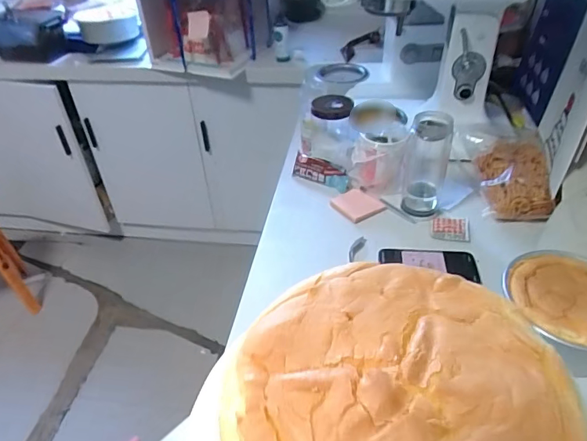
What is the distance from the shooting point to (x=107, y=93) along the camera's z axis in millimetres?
1578

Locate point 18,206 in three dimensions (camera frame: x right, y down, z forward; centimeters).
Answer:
(-121.2, -6.3, 198.8)

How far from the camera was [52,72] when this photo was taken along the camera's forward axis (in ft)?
5.092

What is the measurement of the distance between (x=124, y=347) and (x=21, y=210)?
35.89 inches

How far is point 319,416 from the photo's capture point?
224 millimetres

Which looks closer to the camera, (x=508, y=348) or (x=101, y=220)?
(x=508, y=348)

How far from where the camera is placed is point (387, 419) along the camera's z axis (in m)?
0.216

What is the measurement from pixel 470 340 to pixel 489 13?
77.3 cm

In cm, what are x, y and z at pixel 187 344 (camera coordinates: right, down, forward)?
(-36.5, 42.4, 154.3)

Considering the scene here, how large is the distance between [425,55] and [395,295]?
3.256 feet

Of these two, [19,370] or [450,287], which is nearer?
[450,287]

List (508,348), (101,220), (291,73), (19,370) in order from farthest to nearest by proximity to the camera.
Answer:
(101,220), (19,370), (291,73), (508,348)

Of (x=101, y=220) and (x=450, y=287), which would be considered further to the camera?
(x=101, y=220)

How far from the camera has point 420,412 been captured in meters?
0.216

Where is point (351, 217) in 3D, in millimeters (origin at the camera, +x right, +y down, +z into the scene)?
(106, -6, 829)

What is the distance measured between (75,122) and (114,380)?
93.9cm

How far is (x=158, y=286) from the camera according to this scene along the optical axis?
213.5 cm

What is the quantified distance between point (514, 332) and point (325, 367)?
0.362 ft

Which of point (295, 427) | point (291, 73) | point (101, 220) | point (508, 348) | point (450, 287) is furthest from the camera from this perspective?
point (101, 220)

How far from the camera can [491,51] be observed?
2.870 feet

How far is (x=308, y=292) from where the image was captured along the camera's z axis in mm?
286

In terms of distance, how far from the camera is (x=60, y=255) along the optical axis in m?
2.123

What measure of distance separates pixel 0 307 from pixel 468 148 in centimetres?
179.7
